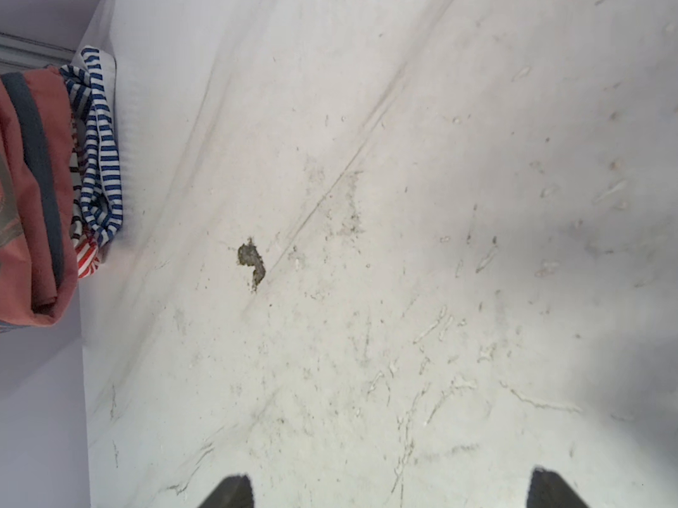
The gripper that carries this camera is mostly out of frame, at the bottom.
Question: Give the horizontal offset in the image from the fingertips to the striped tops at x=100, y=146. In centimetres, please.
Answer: 27.1 cm to the left

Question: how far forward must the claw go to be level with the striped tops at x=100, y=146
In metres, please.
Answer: 0.353 m

